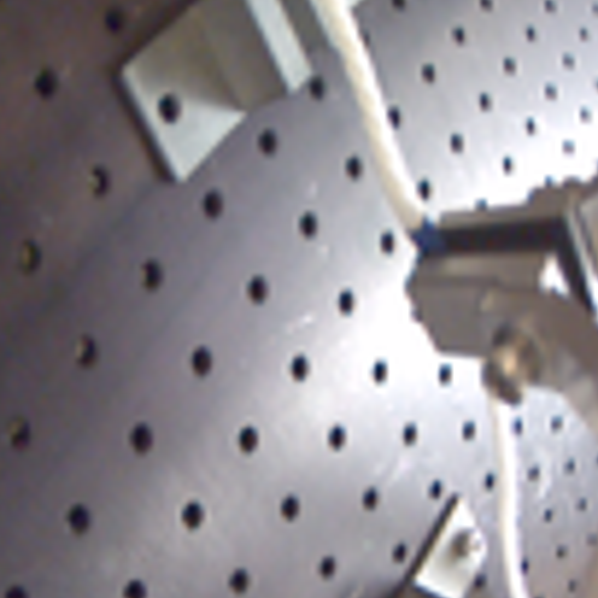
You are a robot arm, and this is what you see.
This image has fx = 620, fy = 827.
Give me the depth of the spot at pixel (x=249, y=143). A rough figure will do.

I'd say 0.18 meters.

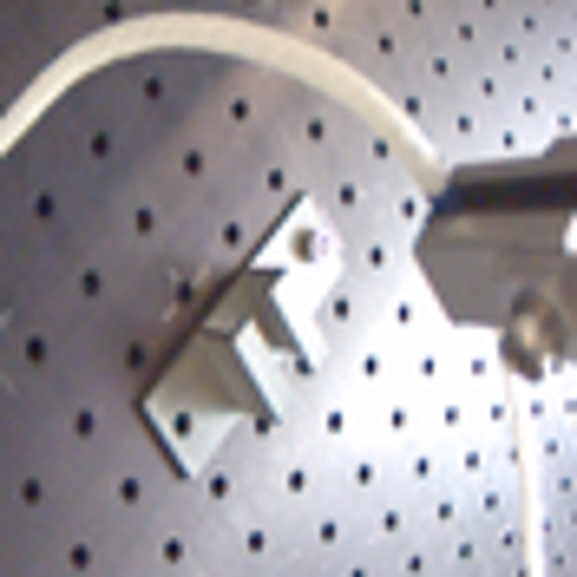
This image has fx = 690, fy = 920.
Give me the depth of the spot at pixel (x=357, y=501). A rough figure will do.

I'd say 0.27 meters.

